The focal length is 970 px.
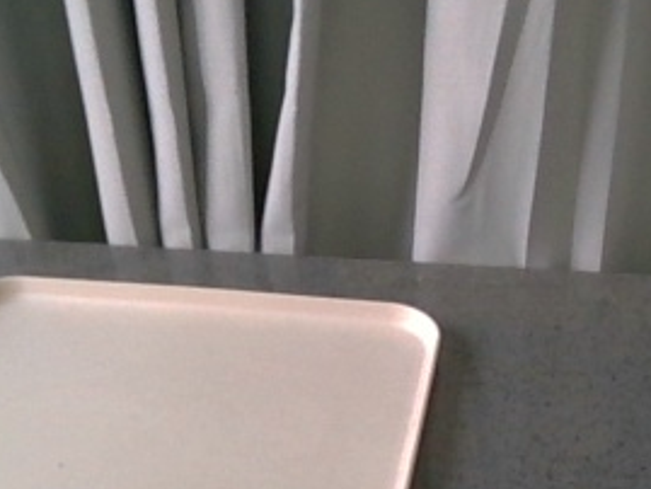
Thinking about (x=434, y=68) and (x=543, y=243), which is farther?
(x=543, y=243)

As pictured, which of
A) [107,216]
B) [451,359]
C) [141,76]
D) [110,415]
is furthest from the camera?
[107,216]

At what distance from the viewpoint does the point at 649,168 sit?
23.89 inches

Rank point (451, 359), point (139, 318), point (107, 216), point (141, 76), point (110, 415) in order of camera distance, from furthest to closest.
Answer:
point (107, 216) > point (141, 76) > point (139, 318) > point (451, 359) > point (110, 415)

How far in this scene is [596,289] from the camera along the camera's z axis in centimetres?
62.3

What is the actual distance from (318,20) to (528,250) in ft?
0.648

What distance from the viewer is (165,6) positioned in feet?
1.971

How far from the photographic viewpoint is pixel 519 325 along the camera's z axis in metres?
0.587

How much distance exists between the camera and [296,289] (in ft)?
2.096

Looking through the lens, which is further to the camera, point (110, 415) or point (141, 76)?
point (141, 76)

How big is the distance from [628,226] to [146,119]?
0.327 metres

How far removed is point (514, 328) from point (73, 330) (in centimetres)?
27.0

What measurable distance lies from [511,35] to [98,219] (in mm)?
342

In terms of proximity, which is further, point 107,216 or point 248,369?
point 107,216

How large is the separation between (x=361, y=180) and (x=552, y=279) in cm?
14.4

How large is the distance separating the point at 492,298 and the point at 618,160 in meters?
0.116

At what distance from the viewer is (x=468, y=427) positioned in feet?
1.626

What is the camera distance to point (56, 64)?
0.671 metres

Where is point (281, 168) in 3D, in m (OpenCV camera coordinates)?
(-0.028, -0.049, 0.640)

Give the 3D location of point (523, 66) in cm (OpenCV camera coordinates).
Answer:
(11.4, -10.1, 55.4)

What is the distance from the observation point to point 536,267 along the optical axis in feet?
2.126

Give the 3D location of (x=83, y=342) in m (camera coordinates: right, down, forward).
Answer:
(-0.145, 0.060, 0.587)

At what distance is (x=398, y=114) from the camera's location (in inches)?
24.83
